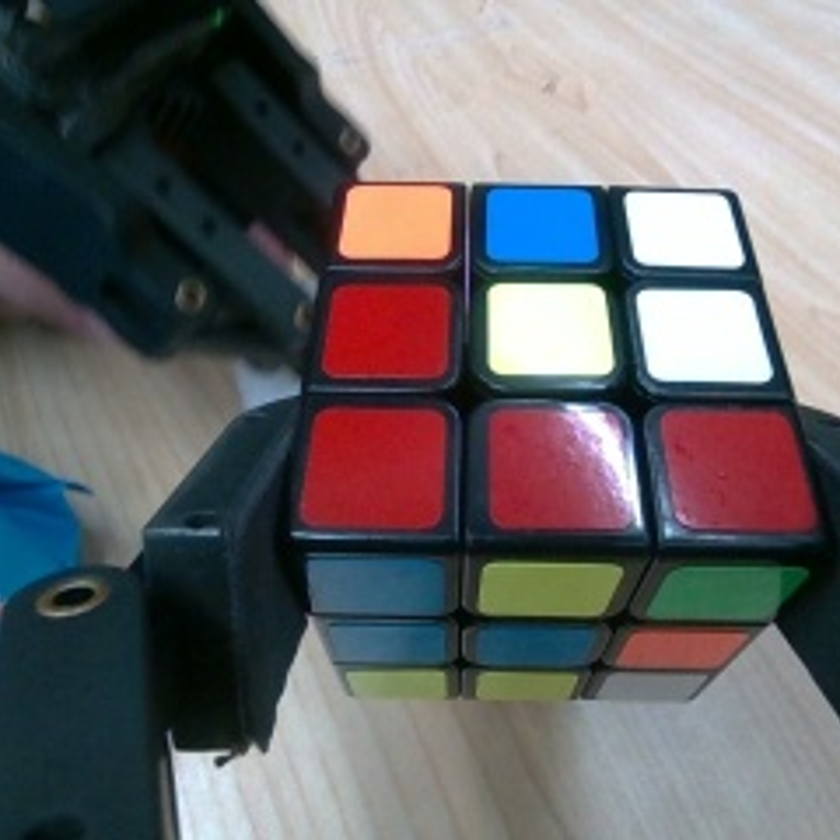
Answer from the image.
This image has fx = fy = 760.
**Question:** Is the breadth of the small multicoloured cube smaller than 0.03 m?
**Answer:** No

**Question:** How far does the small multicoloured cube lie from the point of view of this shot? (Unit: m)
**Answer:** Approximately 0.067 m

